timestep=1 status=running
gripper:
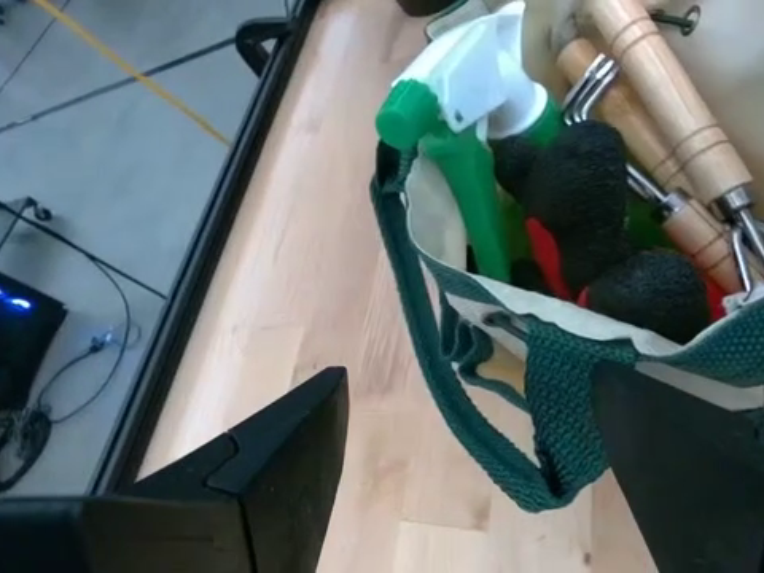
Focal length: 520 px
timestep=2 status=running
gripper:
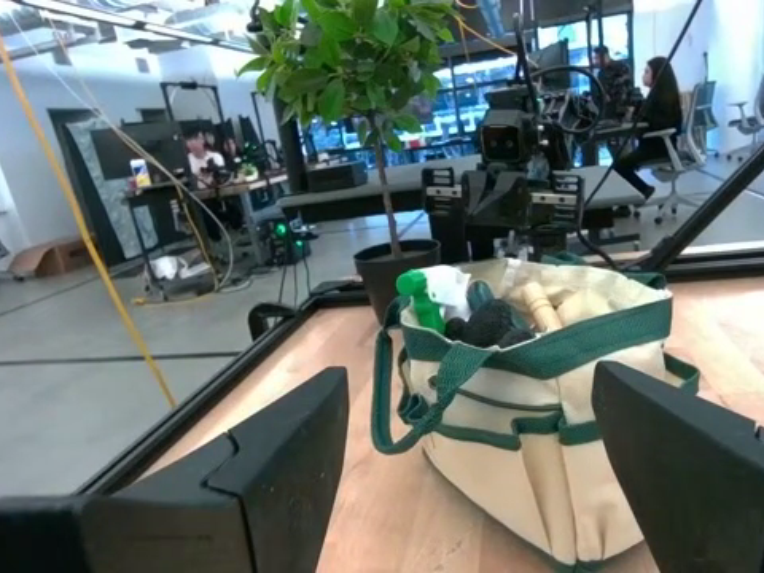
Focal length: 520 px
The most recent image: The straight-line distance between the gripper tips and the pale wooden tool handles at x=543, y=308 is 261 mm.
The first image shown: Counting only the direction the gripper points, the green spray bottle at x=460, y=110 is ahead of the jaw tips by 70 mm.
